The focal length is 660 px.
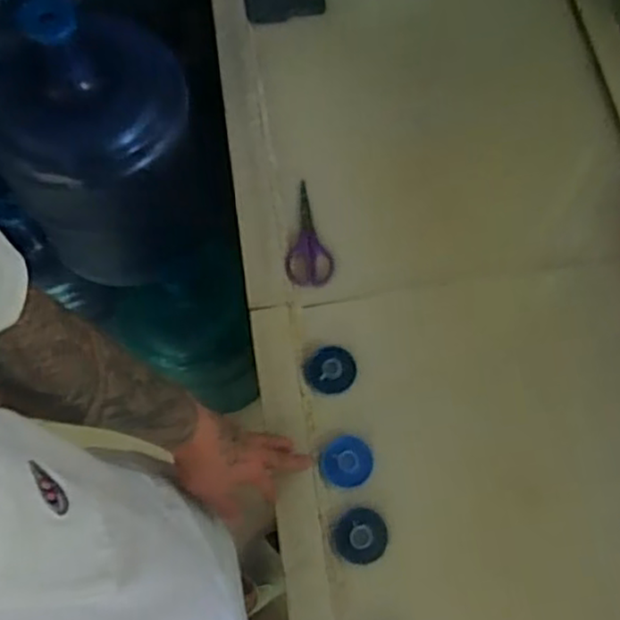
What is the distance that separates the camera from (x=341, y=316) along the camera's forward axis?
0.801 m

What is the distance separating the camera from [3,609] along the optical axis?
0.776 feet

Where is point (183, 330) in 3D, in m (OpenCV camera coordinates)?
(-0.207, 0.035, 1.117)

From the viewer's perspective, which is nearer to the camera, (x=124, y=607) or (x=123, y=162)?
(x=124, y=607)

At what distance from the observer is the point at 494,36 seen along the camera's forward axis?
0.961m

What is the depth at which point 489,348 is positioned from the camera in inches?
31.81

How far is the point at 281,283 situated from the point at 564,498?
0.421 metres

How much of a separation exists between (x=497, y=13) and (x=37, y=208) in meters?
0.714

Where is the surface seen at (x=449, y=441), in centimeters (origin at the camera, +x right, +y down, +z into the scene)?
(16.8, 15.8, 78.0)

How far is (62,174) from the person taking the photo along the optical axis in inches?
31.18

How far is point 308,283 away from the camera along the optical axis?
81.3 cm

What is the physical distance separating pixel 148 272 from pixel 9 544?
0.827m

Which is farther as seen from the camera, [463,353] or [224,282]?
[224,282]

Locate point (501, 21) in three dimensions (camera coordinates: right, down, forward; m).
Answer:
(0.289, -0.435, 0.972)

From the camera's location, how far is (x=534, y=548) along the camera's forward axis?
2.416 feet

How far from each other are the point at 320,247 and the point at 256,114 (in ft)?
0.671

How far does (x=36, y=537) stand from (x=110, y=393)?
0.218 meters

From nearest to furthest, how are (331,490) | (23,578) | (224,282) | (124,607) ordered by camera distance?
(23,578) → (124,607) → (331,490) → (224,282)

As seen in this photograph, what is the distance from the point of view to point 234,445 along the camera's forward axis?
60.8 centimetres

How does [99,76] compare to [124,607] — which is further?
[99,76]

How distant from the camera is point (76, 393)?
0.454 m

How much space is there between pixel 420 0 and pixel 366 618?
0.851 metres

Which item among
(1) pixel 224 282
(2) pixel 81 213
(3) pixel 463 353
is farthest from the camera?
(1) pixel 224 282
